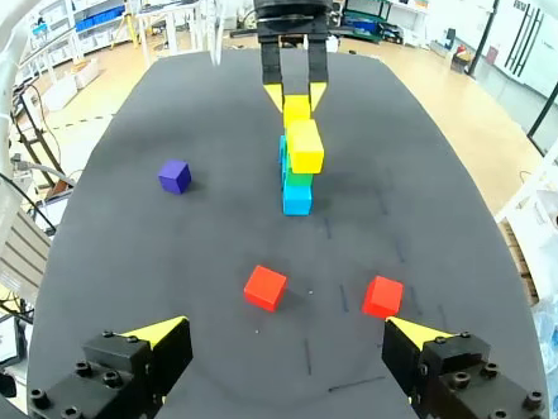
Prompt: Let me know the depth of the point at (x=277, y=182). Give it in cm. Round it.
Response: Around 35cm

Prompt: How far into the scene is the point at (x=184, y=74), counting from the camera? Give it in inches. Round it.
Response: Around 22in

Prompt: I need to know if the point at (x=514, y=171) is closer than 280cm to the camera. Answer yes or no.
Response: Yes

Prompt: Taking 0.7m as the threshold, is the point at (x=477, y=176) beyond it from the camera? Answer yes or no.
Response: Yes

